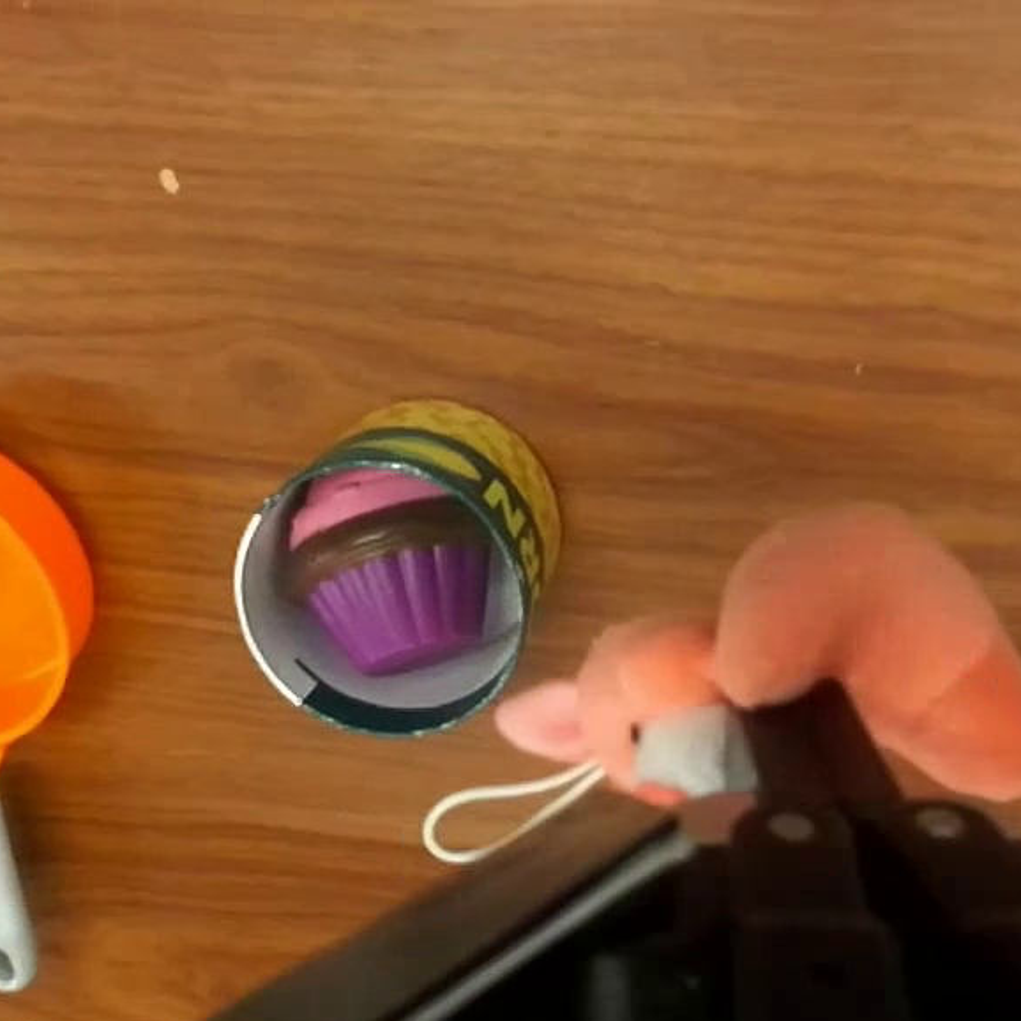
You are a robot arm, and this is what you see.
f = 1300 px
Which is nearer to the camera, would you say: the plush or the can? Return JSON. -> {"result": "plush"}
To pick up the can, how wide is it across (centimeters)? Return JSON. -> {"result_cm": 6.3}
